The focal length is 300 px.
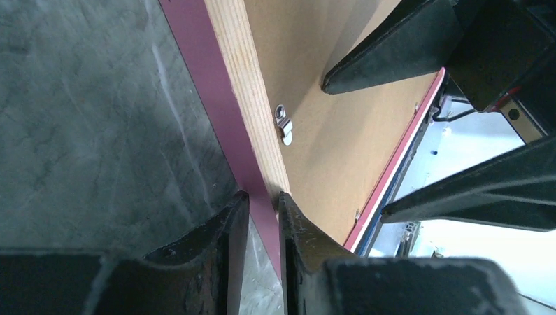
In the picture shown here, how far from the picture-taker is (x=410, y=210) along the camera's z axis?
4.80 inches

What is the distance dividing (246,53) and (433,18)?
0.10 metres

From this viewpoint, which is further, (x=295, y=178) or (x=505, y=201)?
(x=295, y=178)

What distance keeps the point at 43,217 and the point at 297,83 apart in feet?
0.39

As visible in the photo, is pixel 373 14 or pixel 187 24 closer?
pixel 187 24

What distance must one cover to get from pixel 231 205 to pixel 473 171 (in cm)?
9.3

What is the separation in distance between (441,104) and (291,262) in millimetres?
623

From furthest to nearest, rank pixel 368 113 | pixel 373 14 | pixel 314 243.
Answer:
pixel 368 113 → pixel 373 14 → pixel 314 243

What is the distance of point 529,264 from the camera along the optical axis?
2.04 m

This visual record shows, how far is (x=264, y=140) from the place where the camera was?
125mm

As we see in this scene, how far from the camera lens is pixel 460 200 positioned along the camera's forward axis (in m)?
0.12

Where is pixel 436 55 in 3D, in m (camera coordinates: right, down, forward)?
(0.087, -0.056, 0.166)

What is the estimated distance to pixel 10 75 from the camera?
0.222 feet

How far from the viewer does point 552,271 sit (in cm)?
198.1

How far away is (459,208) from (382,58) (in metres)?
0.08

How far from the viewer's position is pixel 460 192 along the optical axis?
0.376 feet

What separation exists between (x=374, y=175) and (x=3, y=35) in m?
0.32

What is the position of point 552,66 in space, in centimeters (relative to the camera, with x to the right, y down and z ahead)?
(12.6, -4.2, 13.9)

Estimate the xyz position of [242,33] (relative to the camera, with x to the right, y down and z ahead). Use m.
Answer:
(-0.011, -0.040, 0.097)

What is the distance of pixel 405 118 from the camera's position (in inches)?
15.07

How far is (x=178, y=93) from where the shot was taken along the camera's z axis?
10.7cm

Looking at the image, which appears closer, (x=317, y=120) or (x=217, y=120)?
(x=217, y=120)

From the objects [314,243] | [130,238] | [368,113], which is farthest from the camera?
[368,113]
